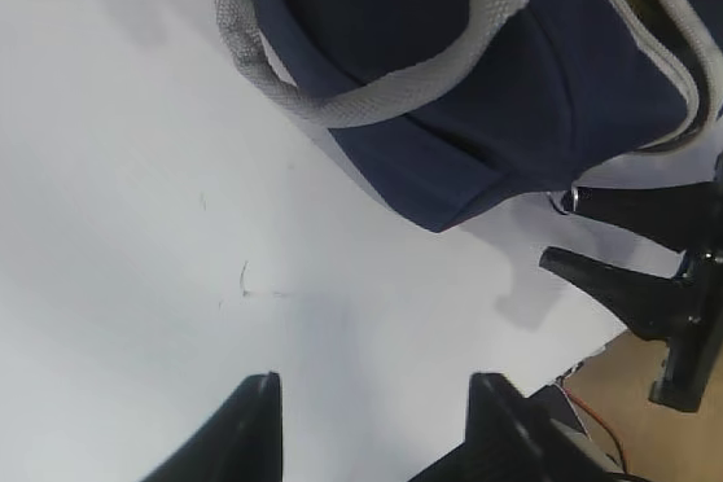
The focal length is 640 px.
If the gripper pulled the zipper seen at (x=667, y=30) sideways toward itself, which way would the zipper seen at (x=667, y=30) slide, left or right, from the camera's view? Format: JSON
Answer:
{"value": "left"}
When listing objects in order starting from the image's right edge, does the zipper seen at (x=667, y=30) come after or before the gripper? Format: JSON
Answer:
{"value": "before"}
